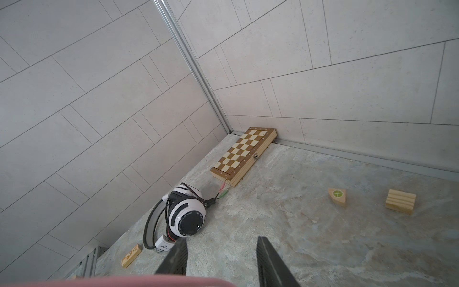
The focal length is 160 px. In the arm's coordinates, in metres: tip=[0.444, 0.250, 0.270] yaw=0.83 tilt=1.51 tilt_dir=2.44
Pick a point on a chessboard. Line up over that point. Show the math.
Chessboard: pixel (238, 159)
Where the gripper would land: below the picture
Error right in the picture ≈ -0.039 m
Error up in the picture ≈ 0.397 m
Picture right, in the arm's axes = (cos(yaw), sin(yaw)) = (cos(0.83), sin(0.83)) = (0.675, 0.738)
Picture up, in the arm's axes = (-sin(yaw), cos(yaw)) = (-0.738, 0.675)
Move = error right × picture right + error up × picture up = -0.039 × (0.675, 0.738) + 0.397 × (-0.738, 0.675) = (-0.319, 0.239) m
New position = tip + move = (0.444, 0.250) + (-0.319, 0.239) = (0.125, 0.489) m
Distance to move = √((-0.319)² + 0.239²) = 0.399 m
Already lined up (within 0.02 m)? 0.399 ≥ 0.02, so no
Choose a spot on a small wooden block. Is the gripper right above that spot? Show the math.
Small wooden block: pixel (400, 200)
Where the gripper would land: below the picture
Error right in the picture ≈ 0.214 m
Error up in the picture ≈ 0.132 m
Picture right, in the arm's axes = (cos(yaw), sin(yaw)) = (cos(0.83), sin(0.83)) = (0.675, 0.738)
Picture up, in the arm's axes = (-sin(yaw), cos(yaw)) = (-0.738, 0.675)
Move = error right × picture right + error up × picture up = 0.214 × (0.675, 0.738) + 0.132 × (-0.738, 0.675) = (0.047, 0.247) m
New position = tip + move = (0.444, 0.250) + (0.047, 0.247) = (0.491, 0.497) m
Distance to move = √(0.047² + 0.247²) = 0.251 m
Lined up (within 0.02 m)? 0.251 ≥ 0.02, so no
